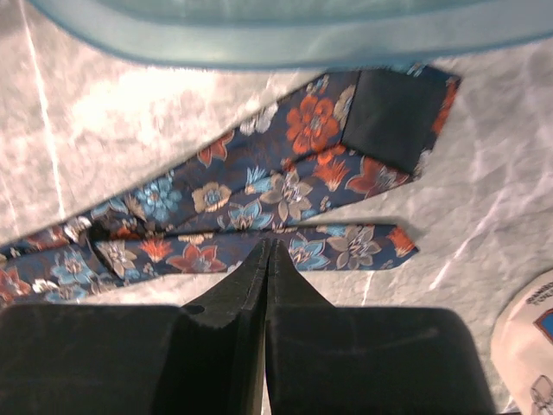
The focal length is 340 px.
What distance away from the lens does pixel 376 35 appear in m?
0.18

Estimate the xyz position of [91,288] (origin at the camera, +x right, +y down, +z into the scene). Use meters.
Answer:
(-0.145, 0.063, 0.255)

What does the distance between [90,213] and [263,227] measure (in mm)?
125

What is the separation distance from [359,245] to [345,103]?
9.0 cm

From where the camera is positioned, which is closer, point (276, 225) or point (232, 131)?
point (232, 131)

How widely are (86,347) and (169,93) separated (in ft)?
0.65

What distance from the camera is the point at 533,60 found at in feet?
0.58

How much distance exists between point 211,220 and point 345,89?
117 mm

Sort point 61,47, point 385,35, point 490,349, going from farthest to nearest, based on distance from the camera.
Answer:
1. point 490,349
2. point 61,47
3. point 385,35

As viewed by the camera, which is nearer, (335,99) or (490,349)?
(335,99)

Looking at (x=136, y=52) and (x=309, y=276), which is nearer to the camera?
(x=136, y=52)

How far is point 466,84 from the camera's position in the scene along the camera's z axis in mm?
186

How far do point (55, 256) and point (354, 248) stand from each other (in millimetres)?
215

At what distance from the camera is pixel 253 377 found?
0.07 m

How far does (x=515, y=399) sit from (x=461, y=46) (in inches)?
8.65

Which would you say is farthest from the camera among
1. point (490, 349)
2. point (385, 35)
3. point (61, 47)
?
point (490, 349)

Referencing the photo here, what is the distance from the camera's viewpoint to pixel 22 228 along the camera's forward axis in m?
0.26

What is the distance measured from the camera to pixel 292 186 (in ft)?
0.70

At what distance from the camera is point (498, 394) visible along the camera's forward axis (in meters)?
0.27

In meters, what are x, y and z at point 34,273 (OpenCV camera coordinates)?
(-0.188, 0.051, 0.254)

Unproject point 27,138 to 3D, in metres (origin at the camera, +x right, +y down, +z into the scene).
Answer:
(-0.173, -0.045, 0.227)

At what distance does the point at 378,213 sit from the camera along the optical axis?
221 mm

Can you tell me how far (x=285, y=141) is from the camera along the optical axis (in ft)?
0.67
